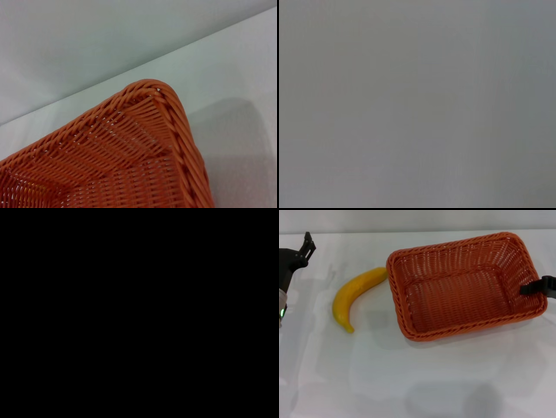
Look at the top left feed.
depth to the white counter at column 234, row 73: 14.1 inches
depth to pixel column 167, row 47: 17.9 inches
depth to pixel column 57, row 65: 20.9 inches
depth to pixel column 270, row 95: 12.1 inches
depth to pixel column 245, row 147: 11.6 inches
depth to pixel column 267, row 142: 11.1 inches
